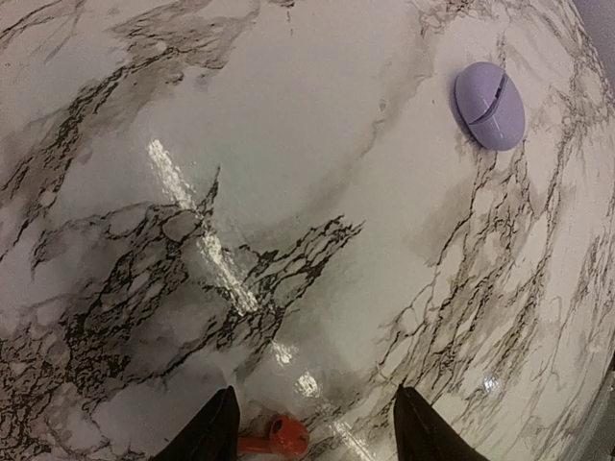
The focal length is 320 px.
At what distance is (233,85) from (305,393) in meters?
0.119

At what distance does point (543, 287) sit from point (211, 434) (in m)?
0.225

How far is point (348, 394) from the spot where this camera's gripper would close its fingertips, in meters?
0.036

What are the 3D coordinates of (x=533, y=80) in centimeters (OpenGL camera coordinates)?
(17.5, 12.5, -19.6)

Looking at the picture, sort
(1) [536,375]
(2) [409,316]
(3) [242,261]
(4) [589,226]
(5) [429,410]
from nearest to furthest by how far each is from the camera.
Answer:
(5) [429,410]
(3) [242,261]
(2) [409,316]
(1) [536,375]
(4) [589,226]

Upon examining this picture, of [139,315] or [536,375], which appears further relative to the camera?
[536,375]

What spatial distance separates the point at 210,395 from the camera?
10.2 centimetres

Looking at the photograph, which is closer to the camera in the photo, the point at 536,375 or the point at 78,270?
the point at 78,270

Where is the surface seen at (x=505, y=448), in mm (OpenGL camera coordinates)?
(146, -160, -181)

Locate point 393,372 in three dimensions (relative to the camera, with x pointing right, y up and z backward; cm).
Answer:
(3.6, -6.0, -13.3)

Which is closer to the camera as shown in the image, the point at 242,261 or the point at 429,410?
the point at 429,410

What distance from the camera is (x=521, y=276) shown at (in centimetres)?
17.5

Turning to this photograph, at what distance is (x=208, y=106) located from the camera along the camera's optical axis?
103 mm

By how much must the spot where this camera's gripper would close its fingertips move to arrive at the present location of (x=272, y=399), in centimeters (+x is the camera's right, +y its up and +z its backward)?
(-1.6, -0.8, -1.8)

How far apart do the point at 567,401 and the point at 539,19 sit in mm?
387

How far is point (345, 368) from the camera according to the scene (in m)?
0.124

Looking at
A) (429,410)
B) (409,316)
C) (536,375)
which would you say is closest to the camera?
(429,410)

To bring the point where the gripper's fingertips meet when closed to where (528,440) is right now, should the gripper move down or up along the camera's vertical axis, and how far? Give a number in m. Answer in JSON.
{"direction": "down", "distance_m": 0.119}

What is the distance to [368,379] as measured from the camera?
128mm

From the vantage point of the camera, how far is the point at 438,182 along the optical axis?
0.145 metres

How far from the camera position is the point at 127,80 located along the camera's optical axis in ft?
0.299

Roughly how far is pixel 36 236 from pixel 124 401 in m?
0.063

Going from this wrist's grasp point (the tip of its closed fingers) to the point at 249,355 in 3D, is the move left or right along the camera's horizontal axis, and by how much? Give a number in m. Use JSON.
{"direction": "left", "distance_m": 0.024}

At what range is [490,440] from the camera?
17.0cm

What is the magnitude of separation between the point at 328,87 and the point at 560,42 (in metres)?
0.328

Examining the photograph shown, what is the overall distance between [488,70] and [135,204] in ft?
0.573

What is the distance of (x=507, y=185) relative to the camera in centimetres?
17.0
